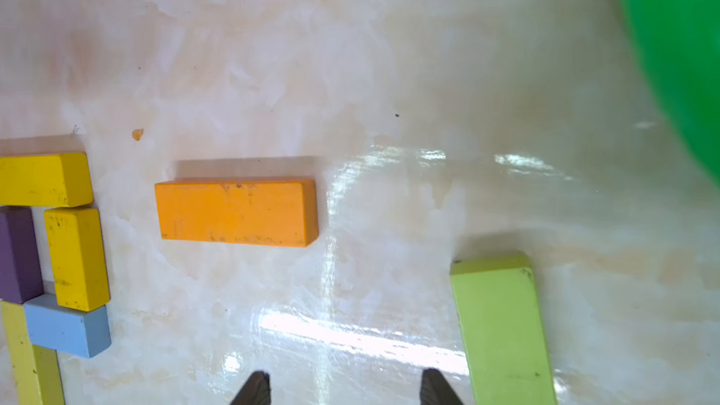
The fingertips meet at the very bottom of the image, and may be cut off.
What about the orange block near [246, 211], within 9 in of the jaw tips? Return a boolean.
True
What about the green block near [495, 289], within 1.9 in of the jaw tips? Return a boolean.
False
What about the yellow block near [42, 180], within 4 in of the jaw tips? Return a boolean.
False
